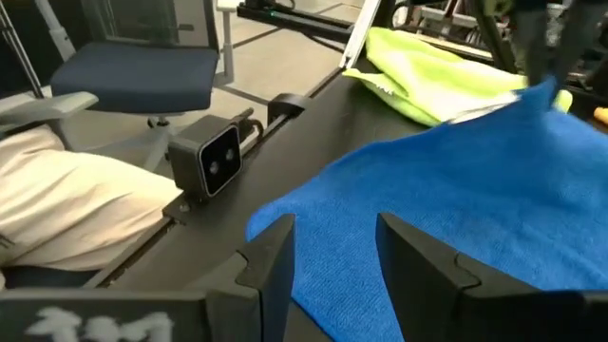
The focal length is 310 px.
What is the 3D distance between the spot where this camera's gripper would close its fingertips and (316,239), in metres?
0.102

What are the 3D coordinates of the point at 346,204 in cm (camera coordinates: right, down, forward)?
(3.2, 2.4, 23.7)

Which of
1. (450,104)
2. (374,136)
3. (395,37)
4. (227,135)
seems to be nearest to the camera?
(227,135)

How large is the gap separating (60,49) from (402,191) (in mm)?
1359

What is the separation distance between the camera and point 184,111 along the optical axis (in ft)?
3.479

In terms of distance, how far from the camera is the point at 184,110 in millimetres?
1059

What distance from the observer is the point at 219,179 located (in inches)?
8.76

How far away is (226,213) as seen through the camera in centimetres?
21.8

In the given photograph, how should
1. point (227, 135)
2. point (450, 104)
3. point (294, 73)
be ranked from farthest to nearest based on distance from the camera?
point (294, 73), point (450, 104), point (227, 135)

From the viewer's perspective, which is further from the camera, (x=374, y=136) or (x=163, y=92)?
(x=163, y=92)

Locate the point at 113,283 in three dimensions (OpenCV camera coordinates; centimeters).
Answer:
(-10.8, 6.2, 17.1)

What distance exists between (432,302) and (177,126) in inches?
63.54

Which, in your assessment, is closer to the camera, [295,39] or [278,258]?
[278,258]

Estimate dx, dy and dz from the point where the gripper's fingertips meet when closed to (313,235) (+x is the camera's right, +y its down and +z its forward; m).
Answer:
(-0.005, 0.024, 0.102)

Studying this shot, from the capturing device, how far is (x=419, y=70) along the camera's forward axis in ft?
1.413

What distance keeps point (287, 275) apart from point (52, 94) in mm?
1222

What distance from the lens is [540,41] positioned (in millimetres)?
171

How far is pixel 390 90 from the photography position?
36.7 centimetres

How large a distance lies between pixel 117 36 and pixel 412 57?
52.49 inches

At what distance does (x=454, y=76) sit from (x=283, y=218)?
1.371 ft

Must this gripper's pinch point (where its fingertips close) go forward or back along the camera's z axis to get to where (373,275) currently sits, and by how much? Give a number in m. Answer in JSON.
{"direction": "forward", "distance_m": 0.084}

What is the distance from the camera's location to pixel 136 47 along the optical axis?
1.241m

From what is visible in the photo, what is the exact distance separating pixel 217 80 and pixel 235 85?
2.636ft

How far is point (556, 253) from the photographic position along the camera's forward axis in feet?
0.728

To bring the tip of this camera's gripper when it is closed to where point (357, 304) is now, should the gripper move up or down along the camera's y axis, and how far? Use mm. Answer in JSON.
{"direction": "down", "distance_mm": 58}

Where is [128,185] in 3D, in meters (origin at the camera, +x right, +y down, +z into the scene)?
(-0.330, 0.024, 0.571)

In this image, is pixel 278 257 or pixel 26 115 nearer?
pixel 278 257
